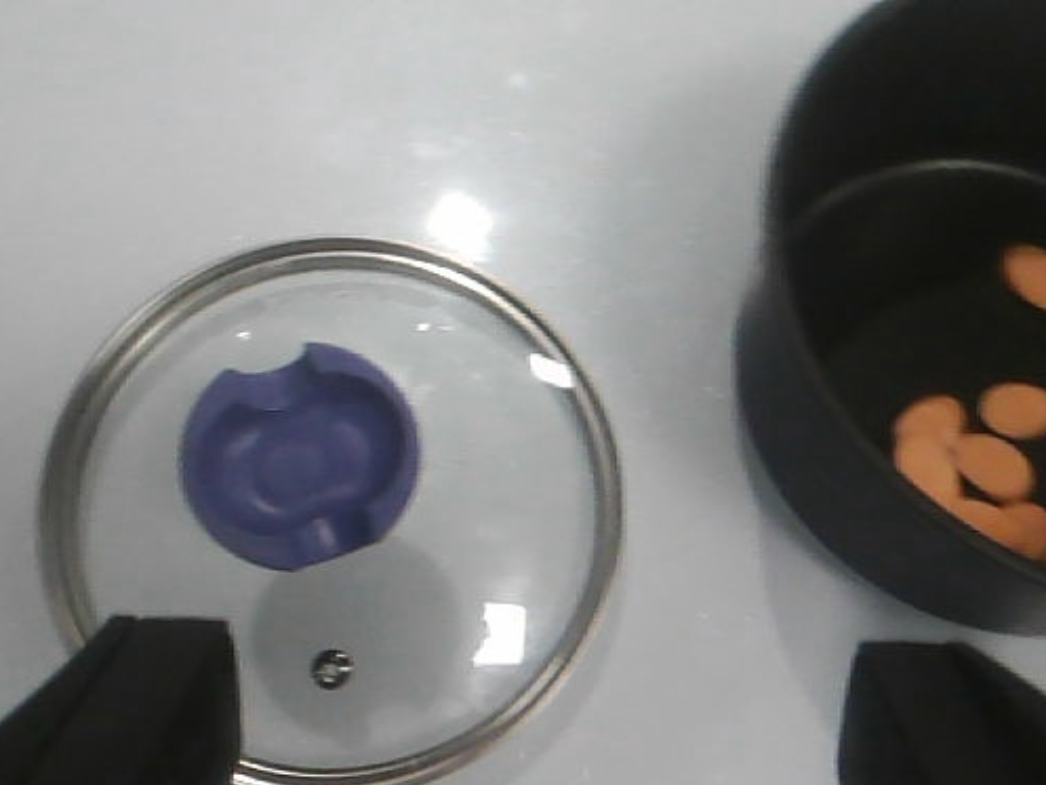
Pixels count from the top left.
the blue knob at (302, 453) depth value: 27.1 centimetres.
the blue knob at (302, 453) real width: 5.9 centimetres.
